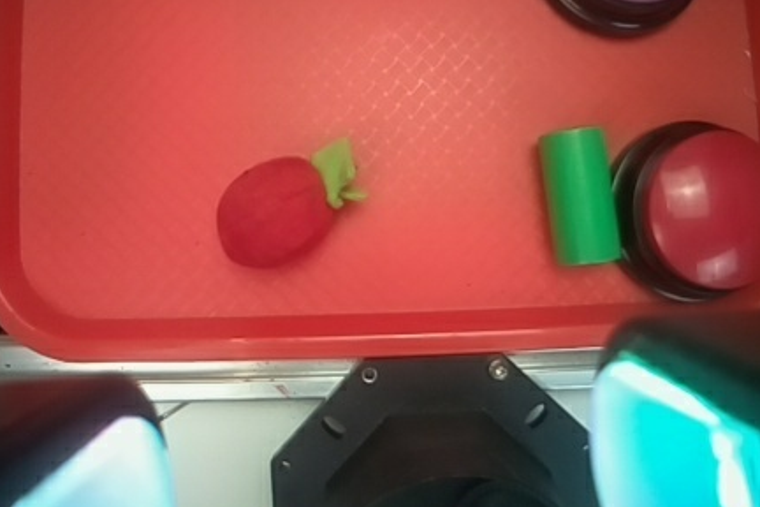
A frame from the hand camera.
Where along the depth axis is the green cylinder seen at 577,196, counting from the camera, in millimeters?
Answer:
264 mm
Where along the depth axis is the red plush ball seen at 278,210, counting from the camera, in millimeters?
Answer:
257 mm
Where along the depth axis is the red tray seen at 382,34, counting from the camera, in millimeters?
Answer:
294 mm
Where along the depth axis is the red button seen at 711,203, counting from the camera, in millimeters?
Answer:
253 mm
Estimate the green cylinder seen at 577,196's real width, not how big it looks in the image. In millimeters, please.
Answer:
29 mm
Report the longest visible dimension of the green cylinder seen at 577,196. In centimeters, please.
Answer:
6.3 cm
